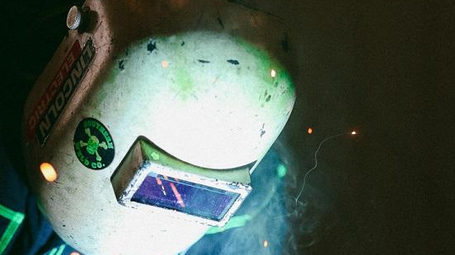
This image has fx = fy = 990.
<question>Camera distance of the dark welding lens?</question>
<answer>around 36.7 inches</answer>
